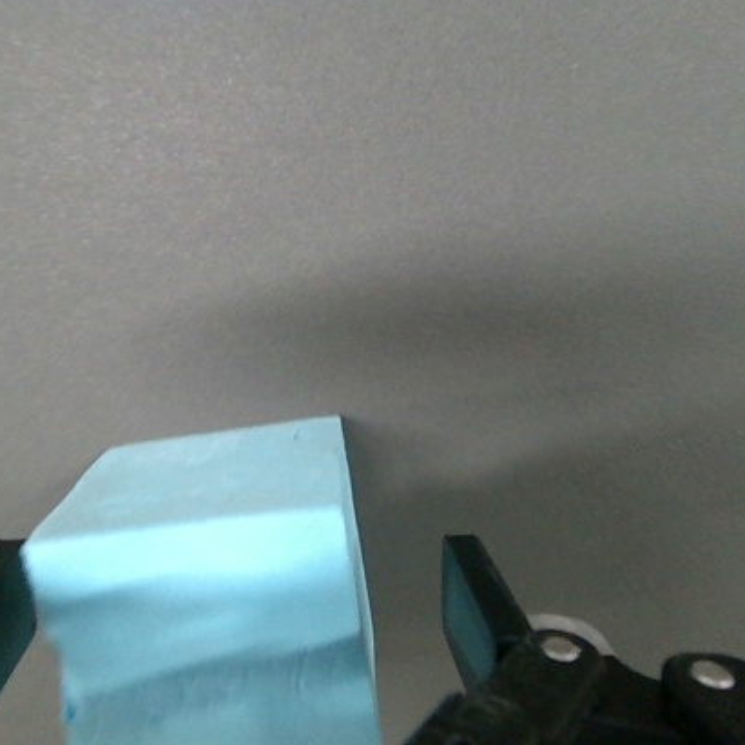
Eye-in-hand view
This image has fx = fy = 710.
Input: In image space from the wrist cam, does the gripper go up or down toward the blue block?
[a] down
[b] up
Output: [b] up
